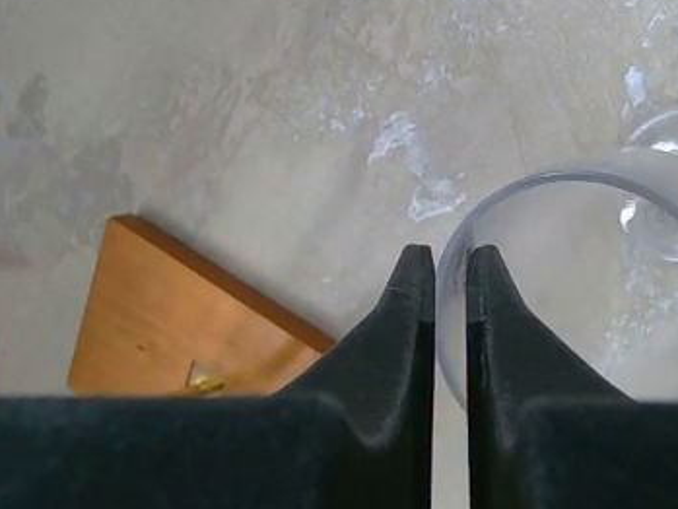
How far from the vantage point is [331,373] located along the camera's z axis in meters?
0.090

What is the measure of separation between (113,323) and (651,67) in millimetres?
345

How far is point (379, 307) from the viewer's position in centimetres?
11.3

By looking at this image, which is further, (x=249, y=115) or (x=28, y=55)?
(x=28, y=55)

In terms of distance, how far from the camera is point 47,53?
0.534 metres

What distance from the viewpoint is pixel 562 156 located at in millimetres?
332

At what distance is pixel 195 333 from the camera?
45.1cm

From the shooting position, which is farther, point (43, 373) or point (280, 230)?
point (43, 373)

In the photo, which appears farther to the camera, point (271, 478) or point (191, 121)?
point (191, 121)

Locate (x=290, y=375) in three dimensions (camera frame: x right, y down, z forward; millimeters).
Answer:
(-24, 62, 413)

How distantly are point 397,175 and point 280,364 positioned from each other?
0.118 m

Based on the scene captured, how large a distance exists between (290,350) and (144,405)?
1.235 ft

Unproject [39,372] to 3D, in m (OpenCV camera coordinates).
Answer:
(-0.204, 0.080, 0.574)

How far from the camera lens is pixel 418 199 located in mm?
379

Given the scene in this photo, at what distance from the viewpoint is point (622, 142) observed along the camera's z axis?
0.316 metres

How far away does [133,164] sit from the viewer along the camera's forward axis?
497 millimetres

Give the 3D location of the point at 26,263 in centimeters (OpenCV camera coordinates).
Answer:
(-21.4, 0.4, 57.0)

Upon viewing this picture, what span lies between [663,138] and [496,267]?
21.2 cm

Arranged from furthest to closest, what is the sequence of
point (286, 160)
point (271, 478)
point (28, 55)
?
point (28, 55)
point (286, 160)
point (271, 478)

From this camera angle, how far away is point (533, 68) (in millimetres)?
335

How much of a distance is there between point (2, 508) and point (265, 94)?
406mm

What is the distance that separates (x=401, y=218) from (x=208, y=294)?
0.122m

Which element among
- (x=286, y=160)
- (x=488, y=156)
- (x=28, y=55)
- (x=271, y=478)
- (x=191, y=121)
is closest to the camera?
(x=271, y=478)
